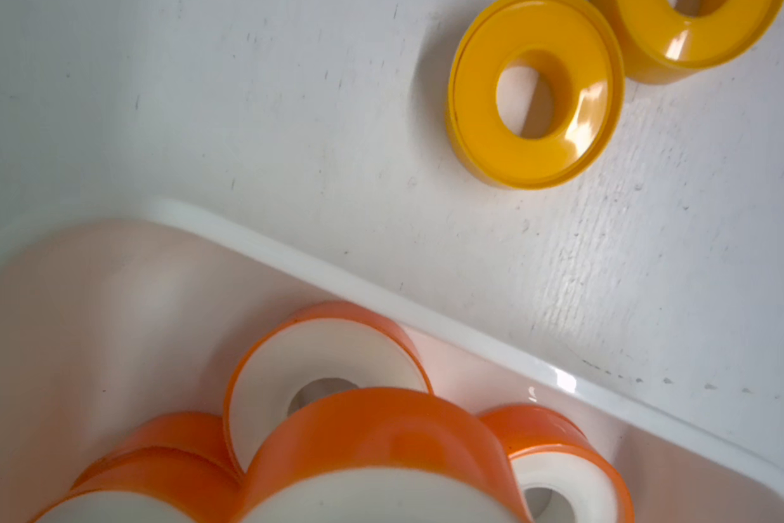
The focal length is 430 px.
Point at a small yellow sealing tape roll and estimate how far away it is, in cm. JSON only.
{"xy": [542, 28], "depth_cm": 13.2}
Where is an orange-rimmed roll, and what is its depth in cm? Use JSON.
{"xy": [382, 467], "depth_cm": 7.2}
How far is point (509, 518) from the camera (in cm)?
7.6
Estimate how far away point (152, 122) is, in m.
0.148
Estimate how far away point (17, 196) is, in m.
0.152
